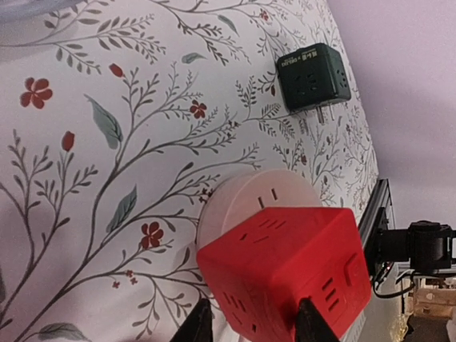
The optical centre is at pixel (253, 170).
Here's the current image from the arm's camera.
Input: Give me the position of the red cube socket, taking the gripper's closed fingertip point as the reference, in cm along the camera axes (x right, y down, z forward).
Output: (1.3, -2.1, 0.5)
